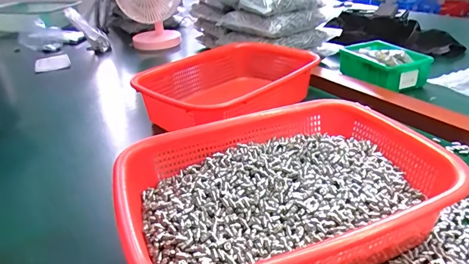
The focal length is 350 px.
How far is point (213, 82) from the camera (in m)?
0.559
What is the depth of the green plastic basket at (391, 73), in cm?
66.4
